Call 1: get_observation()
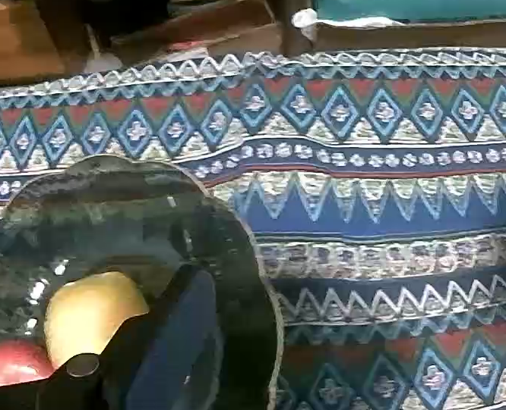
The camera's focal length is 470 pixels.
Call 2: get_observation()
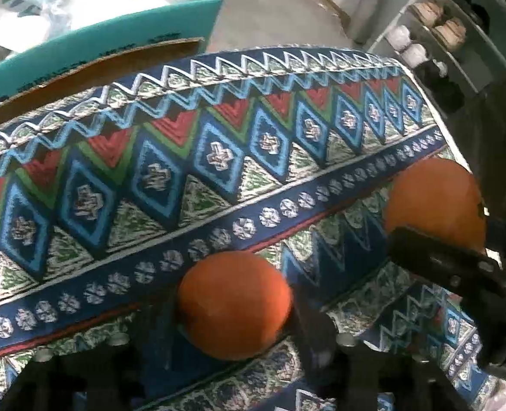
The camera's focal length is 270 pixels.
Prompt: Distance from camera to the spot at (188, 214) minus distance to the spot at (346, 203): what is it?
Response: Approximately -1.6 inches.

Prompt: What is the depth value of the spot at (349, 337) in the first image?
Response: Approximately 10.9 inches.

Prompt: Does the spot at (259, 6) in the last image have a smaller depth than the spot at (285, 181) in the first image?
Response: No.

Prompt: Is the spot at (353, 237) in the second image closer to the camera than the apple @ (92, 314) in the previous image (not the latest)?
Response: Yes.

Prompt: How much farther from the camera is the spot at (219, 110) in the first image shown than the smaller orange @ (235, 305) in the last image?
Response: 10.9 inches.

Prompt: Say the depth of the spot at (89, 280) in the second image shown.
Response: Approximately 4.0 inches.

